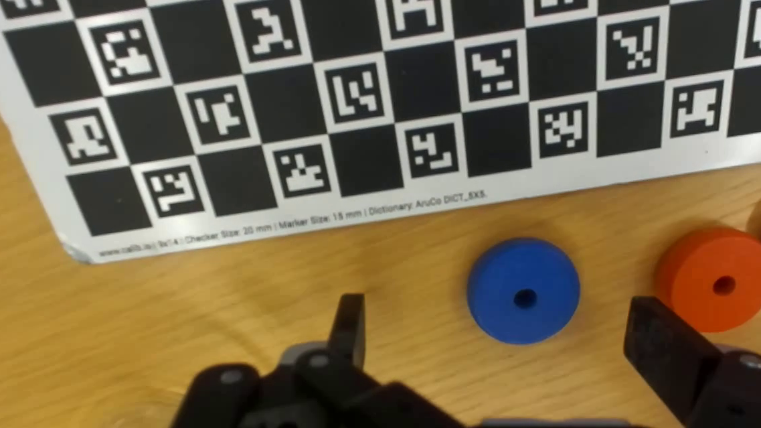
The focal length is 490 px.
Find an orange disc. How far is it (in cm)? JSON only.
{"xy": [716, 265], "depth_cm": 16.2}
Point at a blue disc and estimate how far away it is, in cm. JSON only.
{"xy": [523, 278], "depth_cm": 16.2}
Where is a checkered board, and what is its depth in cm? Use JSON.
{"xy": [223, 121], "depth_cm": 14.2}
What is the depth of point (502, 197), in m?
0.155
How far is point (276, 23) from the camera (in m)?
0.133
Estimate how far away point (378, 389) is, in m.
0.098
